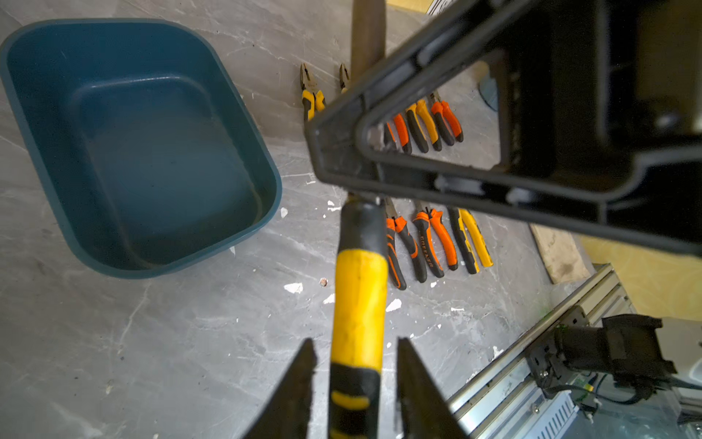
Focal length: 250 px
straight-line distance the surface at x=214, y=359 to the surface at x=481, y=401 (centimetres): 34.7
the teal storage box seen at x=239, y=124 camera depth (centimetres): 28.7
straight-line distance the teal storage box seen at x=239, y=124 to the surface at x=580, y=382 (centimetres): 64.5
